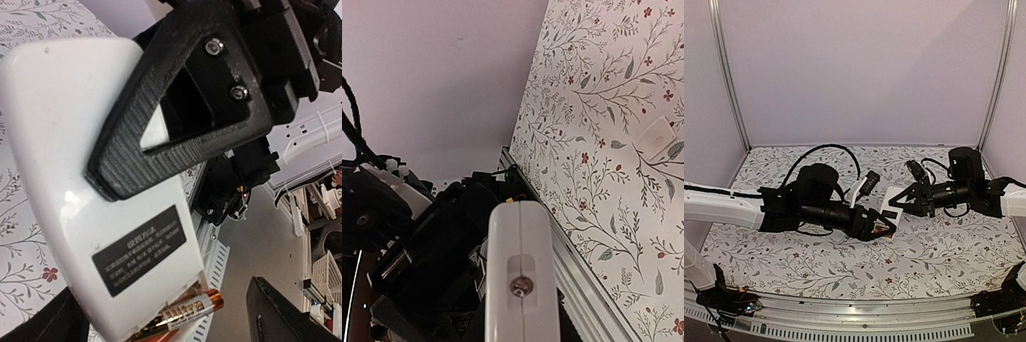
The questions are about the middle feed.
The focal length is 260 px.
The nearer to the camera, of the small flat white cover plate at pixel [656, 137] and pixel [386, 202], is pixel [386, 202].
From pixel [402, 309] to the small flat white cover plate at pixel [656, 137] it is 12.0 inches.
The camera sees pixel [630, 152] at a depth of 12.3 inches.
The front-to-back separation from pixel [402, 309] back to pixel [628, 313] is 5.2 inches.
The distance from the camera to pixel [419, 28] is 22.8 inches.
